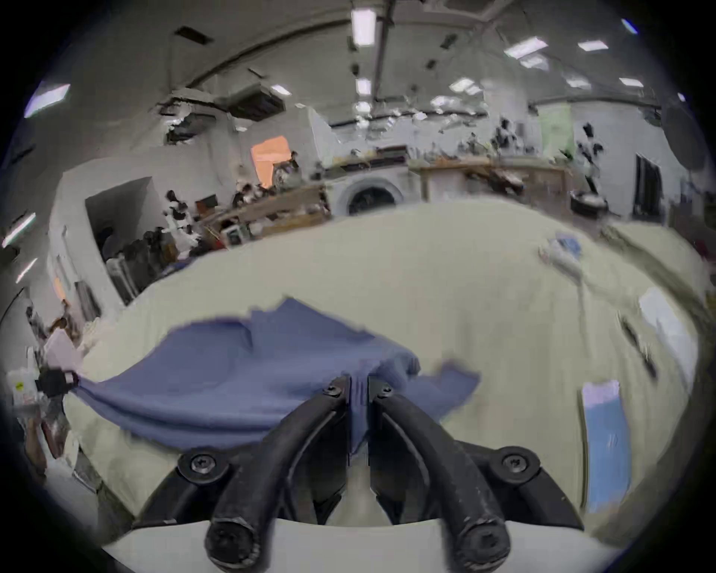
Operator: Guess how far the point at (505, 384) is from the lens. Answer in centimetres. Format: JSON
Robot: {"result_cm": 18.4}
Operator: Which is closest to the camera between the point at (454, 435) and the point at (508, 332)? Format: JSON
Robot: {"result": "point at (454, 435)"}
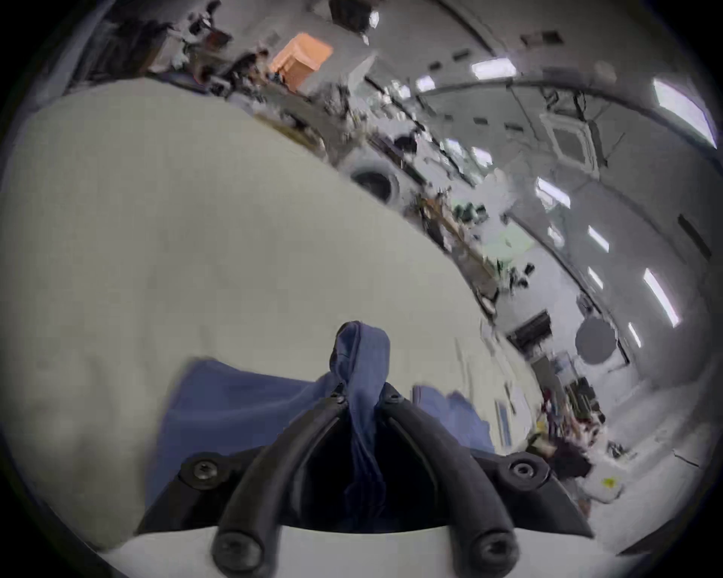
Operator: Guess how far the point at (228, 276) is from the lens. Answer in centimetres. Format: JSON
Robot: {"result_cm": 20.8}
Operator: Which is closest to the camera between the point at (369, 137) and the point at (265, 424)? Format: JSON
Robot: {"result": "point at (265, 424)"}
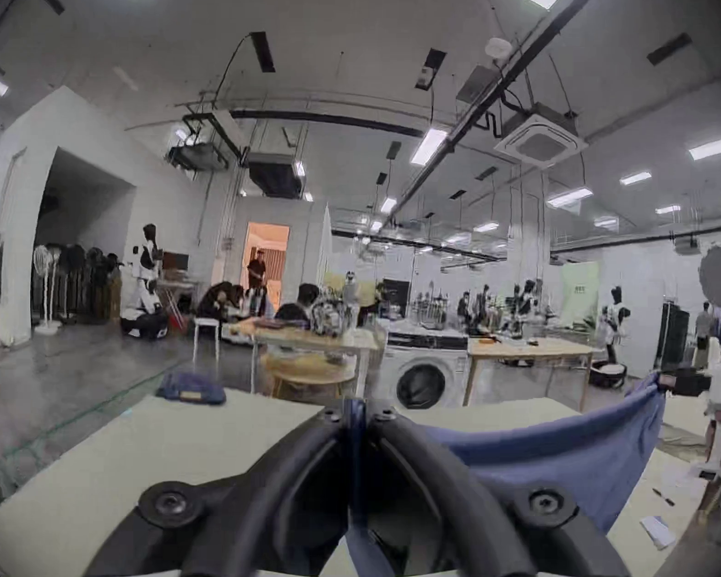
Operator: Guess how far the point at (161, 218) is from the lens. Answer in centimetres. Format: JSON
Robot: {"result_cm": 417.5}
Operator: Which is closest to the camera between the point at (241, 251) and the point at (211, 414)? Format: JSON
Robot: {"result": "point at (211, 414)"}
